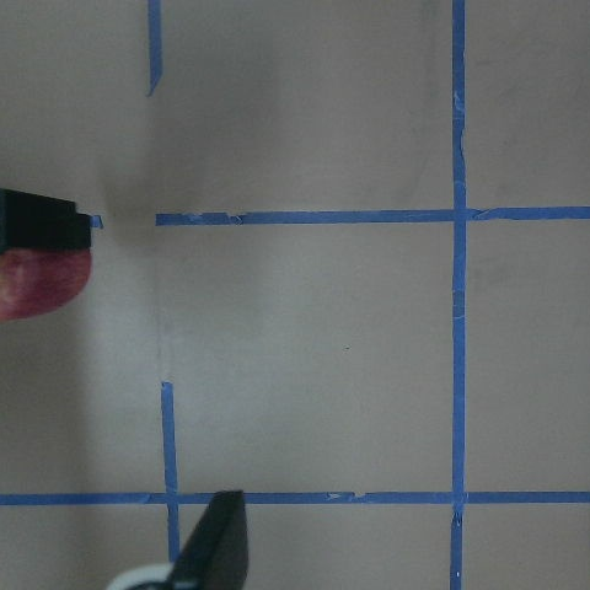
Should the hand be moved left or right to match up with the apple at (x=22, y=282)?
left
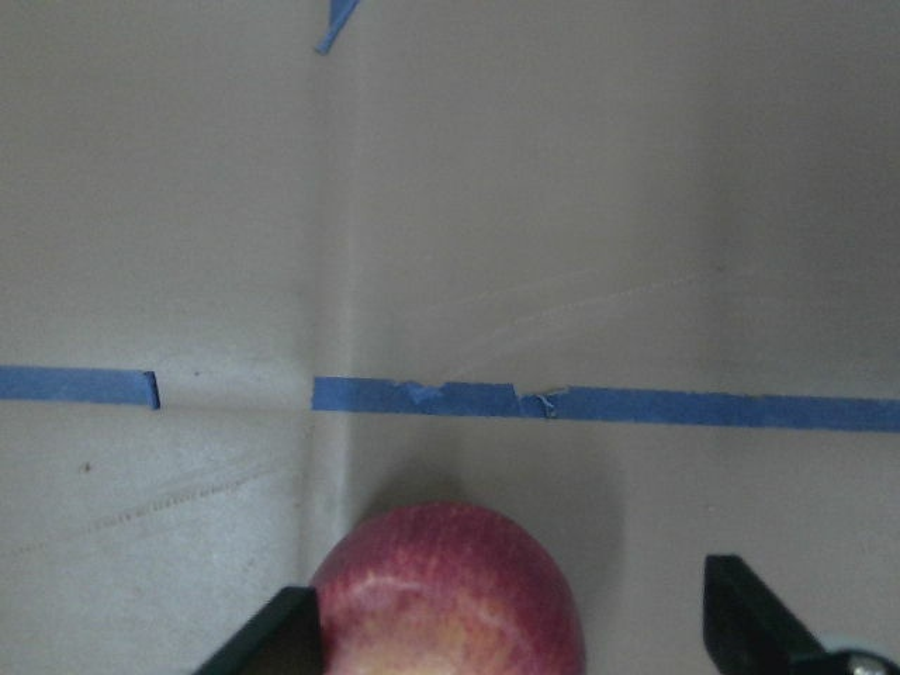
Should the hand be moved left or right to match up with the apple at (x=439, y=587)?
left
